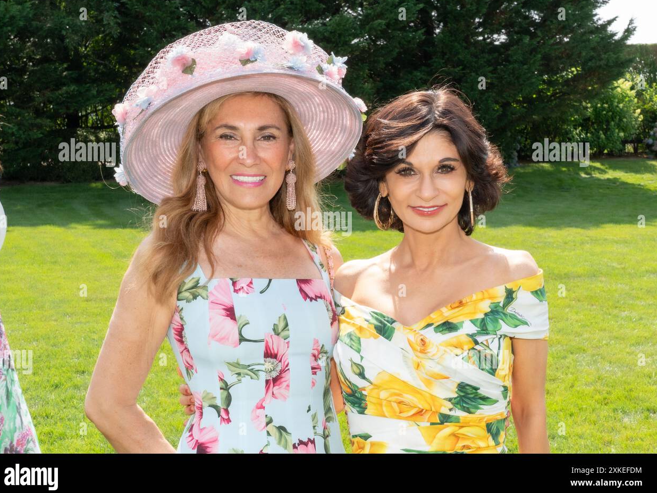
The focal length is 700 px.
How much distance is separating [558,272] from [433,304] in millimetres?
8000

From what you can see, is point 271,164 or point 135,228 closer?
point 271,164

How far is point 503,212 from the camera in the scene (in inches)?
651

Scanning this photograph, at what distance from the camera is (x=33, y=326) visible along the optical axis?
25.4 feet

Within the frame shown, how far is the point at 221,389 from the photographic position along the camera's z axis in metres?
2.51

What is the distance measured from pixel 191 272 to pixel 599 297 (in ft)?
24.6

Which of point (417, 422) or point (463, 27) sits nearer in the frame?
point (417, 422)

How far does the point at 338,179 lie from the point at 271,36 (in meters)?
18.6

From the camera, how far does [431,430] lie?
265 centimetres

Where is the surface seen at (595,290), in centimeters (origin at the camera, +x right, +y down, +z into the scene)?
(348, 58, 923)

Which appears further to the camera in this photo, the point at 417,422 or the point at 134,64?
the point at 134,64

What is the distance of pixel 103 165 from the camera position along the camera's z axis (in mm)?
21871

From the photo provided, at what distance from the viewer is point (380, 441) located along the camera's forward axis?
8.89ft

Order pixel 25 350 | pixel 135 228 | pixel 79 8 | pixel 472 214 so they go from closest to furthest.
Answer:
pixel 472 214
pixel 25 350
pixel 135 228
pixel 79 8

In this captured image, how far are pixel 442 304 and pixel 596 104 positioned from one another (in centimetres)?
2421

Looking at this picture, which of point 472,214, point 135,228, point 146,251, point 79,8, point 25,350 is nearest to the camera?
point 146,251

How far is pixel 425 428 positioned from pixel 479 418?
21 centimetres

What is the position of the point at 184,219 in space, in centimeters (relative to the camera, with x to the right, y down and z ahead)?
(-56, -10, 274)

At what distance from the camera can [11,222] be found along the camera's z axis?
14.8 metres

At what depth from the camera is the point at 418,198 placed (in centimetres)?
284

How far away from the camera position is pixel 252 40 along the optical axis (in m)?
2.86

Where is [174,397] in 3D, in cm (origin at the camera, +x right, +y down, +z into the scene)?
(-131, 128, 598)

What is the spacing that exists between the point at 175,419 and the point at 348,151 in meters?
3.06
